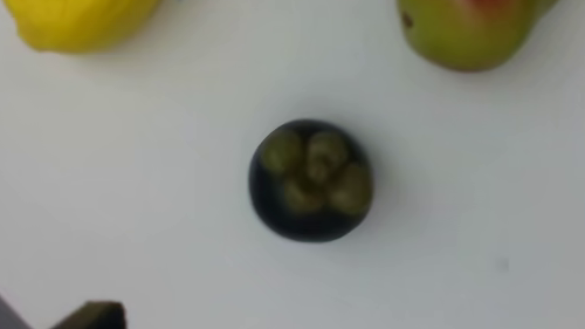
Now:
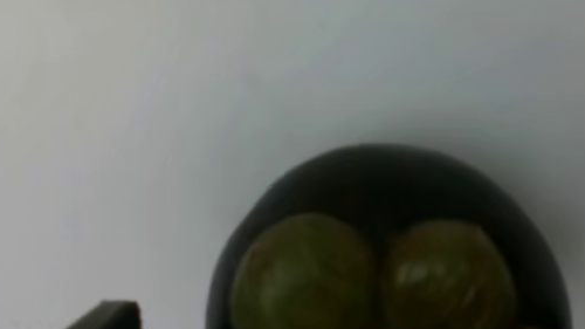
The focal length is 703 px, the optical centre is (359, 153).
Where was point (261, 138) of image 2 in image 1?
[206, 139]
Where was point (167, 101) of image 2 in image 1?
[167, 130]
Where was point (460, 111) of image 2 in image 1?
[283, 114]
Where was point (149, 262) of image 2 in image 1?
[166, 200]
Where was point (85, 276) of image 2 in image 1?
[140, 211]
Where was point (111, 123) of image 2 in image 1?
[145, 143]
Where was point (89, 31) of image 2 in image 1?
[133, 108]
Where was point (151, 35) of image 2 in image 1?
[158, 105]
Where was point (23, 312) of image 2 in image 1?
[114, 232]
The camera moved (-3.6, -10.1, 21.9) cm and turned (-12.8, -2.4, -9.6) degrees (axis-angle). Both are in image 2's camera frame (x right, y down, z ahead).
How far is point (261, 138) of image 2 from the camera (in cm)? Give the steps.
Same point in image 1: (206, 139)
Lens distortion: small
Corrected for the turn = (206, 139) rotated by (12.8, 2.4, 9.6) degrees = (250, -44)
Parallax in y = -44 - 138 = -182 px
Pixels from centre = -44 - 153 = -197 px
Depth = (focal length · move down - pixels from centre · move ahead) / parallax = (703 · (-10.1) - (-197) · 21.9) / (-182) = (-7100.3 - (-4314.3)) / (-182) = -2786 / (-182) = 15.3 cm
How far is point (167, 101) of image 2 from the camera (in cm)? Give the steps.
Same point in image 1: (167, 130)
Lens distortion: small
Corrected for the turn = (167, 130) rotated by (12.8, 2.4, 9.6) degrees = (212, -60)
Parallax in y = -60 - 101 = -161 px
Pixels from centre = -60 - 153 = -213 px
Depth = (focal length · move down - pixels from centre · move ahead) / parallax = (703 · (-10.1) - (-213) · 21.9) / (-161) = (-7100.3 - (-4664.7)) / (-161) = -2435.6 / (-161) = 15.1 cm
